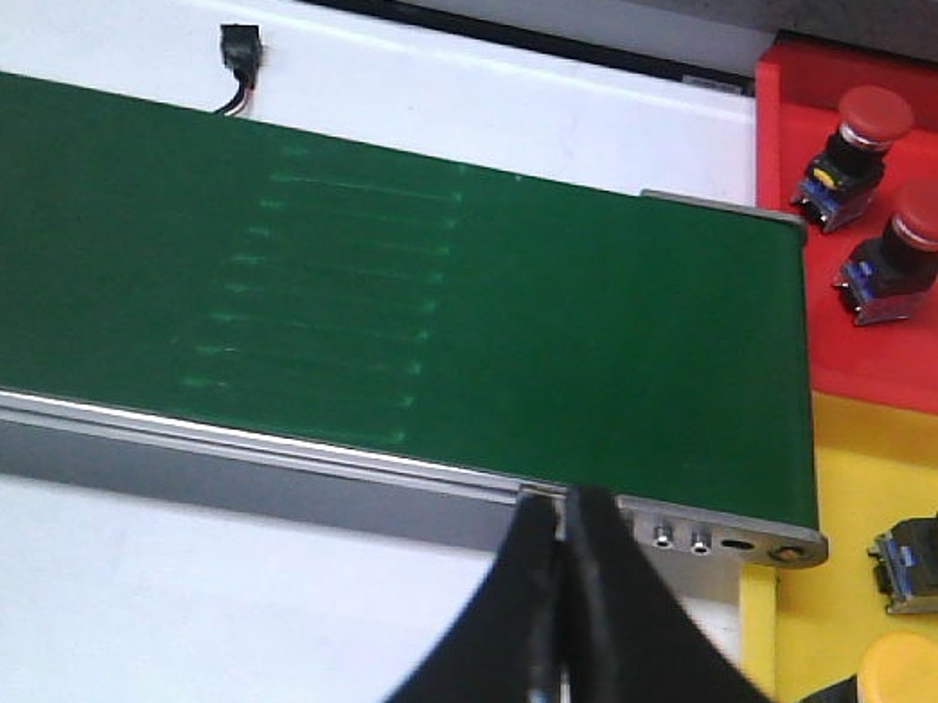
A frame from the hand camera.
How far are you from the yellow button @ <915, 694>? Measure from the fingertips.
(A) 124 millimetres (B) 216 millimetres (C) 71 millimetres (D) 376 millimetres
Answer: B
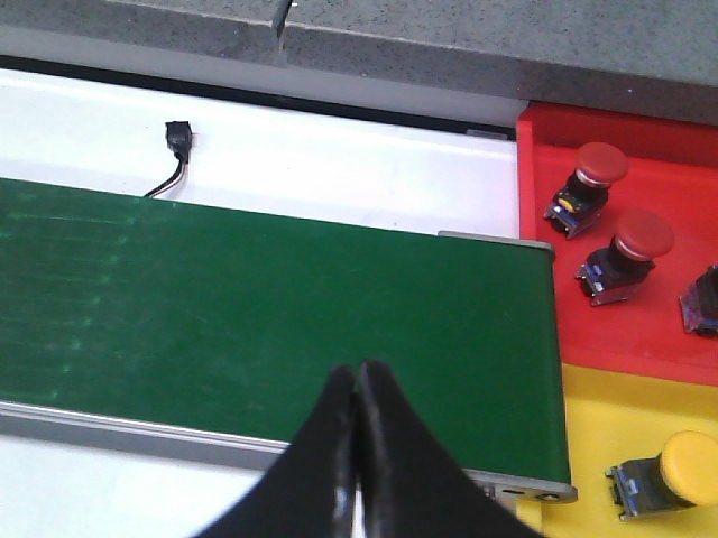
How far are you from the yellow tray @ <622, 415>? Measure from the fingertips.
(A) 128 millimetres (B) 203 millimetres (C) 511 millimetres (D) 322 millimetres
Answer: D
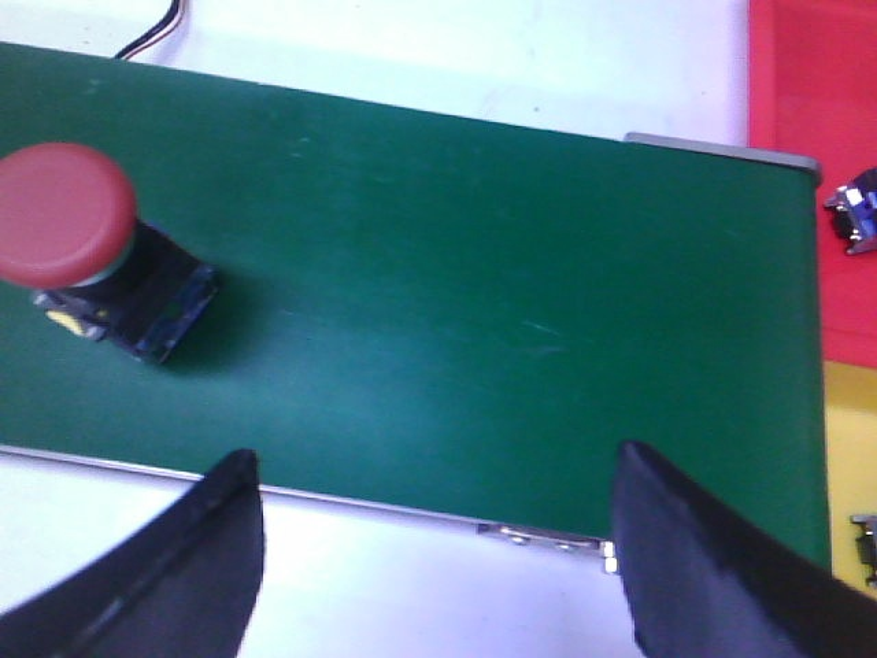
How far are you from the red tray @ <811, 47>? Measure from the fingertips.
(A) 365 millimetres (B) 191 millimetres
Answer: A
